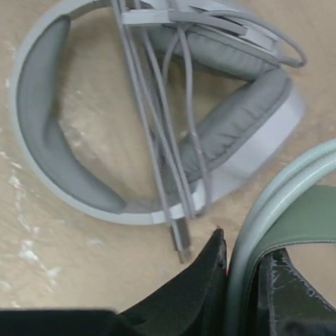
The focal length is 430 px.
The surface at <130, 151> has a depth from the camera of 0.374 meters.
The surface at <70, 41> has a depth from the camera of 0.370 meters.
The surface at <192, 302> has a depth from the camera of 0.085 meters.
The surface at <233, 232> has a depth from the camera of 0.387 meters.
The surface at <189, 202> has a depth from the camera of 0.318 meters.
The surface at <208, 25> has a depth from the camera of 0.290 meters.
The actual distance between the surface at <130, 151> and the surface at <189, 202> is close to 0.082 meters.
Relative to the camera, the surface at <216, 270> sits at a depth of 0.103 meters.
